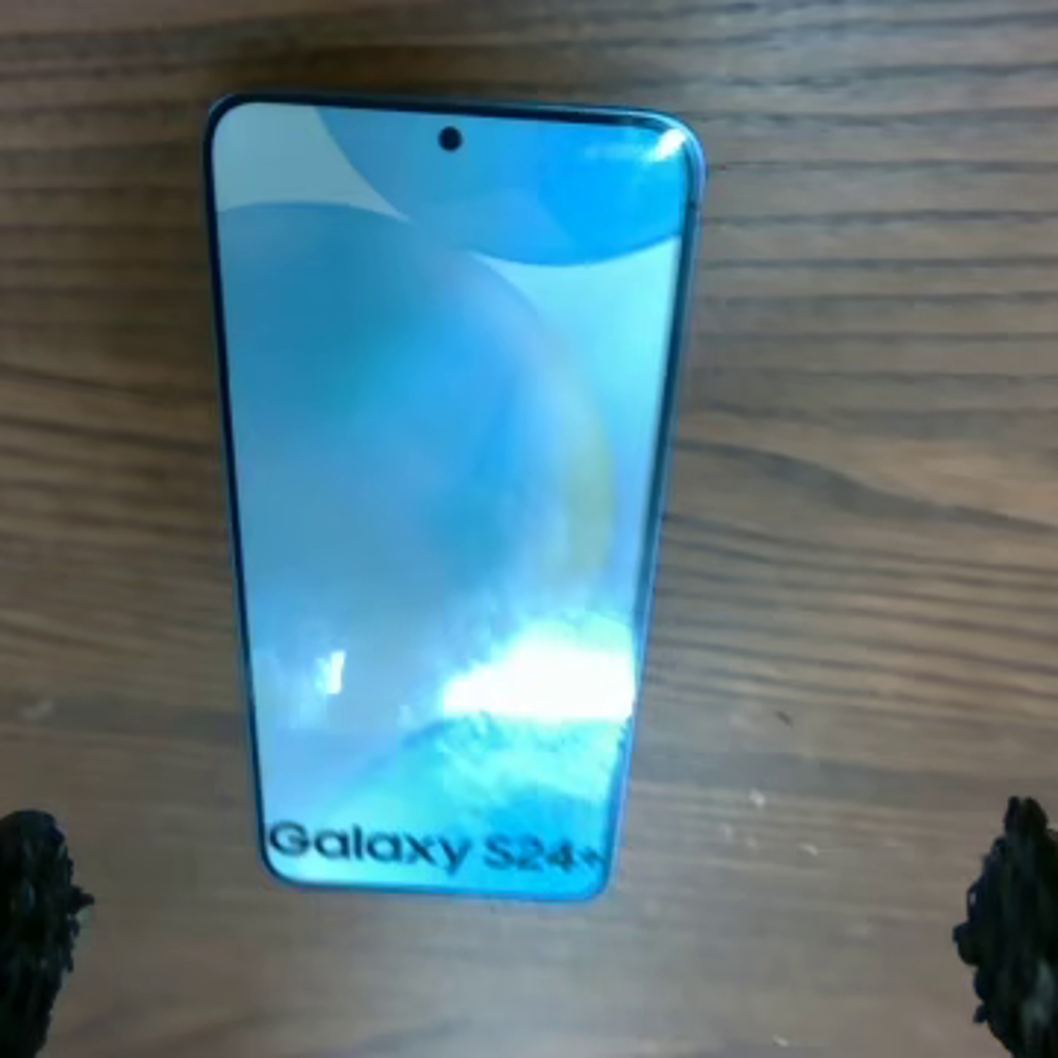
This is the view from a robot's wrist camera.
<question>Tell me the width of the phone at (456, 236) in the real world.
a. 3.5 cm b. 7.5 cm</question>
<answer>b. 7.5 cm</answer>
